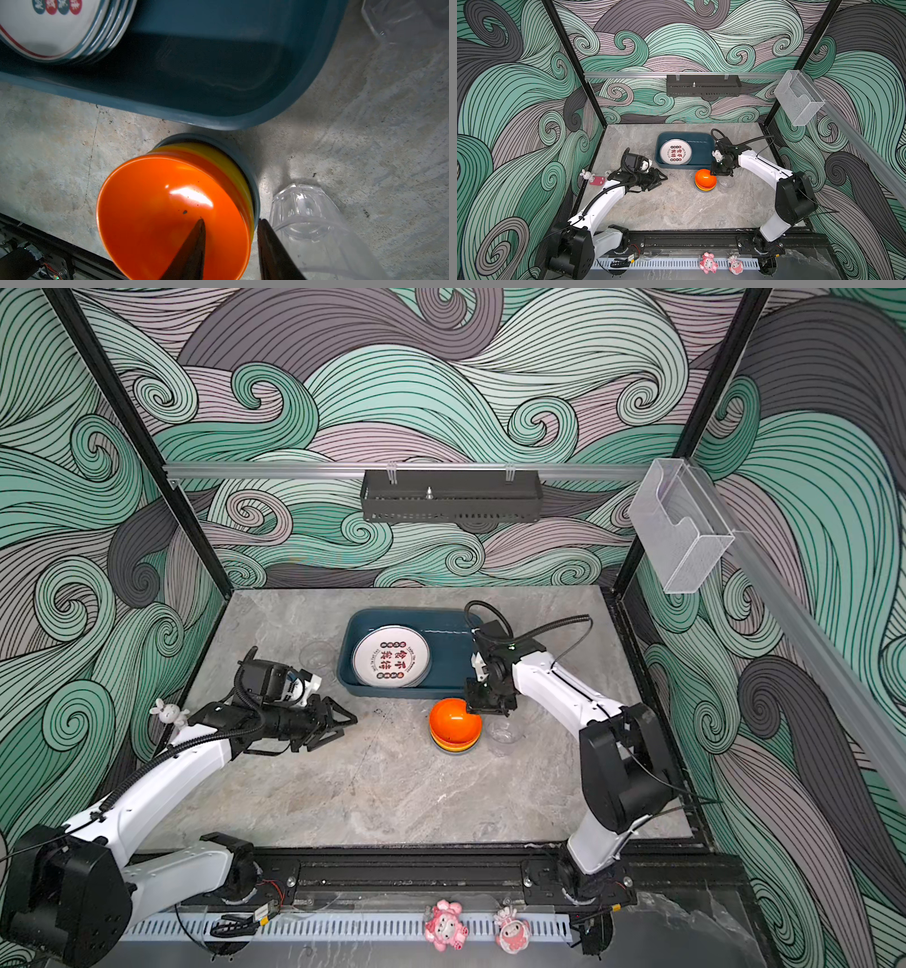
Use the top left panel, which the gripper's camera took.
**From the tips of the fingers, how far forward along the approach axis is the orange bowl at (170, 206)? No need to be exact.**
38 mm

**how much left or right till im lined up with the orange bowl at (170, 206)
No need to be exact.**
53 mm left

